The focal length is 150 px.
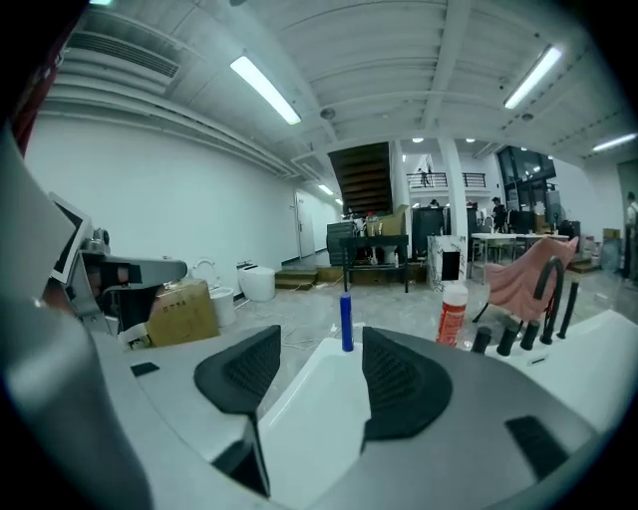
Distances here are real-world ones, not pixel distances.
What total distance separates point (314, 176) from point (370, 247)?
100.99 inches

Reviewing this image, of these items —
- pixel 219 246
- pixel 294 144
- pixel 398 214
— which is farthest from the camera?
pixel 294 144

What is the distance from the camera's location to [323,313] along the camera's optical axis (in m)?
1.75

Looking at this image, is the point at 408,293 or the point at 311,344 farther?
the point at 408,293

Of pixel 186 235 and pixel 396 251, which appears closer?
pixel 186 235

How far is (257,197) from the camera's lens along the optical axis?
9.407ft

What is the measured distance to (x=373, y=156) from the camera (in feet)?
9.57

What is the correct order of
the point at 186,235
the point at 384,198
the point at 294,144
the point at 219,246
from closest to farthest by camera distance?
1. the point at 186,235
2. the point at 219,246
3. the point at 294,144
4. the point at 384,198

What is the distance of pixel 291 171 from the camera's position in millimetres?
3372

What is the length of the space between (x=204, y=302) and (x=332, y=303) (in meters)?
1.53

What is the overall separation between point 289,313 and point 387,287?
1630mm

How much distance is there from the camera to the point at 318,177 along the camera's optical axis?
414.4cm

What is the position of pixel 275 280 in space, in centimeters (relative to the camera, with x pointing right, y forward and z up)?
(-91.6, 299.6, -60.9)

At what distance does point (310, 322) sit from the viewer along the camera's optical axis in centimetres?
157.3

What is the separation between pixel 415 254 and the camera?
2.59 metres

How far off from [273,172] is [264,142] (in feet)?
2.73

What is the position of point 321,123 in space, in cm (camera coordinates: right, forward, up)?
(2.5, 216.6, 224.8)

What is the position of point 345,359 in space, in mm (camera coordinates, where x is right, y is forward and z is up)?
(75, 384, -320)

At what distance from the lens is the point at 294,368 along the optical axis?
923 mm

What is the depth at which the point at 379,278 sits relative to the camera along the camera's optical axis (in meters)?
2.62

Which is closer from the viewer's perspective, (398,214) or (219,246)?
(219,246)

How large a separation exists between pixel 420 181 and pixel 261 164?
8.29m

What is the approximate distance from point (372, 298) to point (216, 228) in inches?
100.23
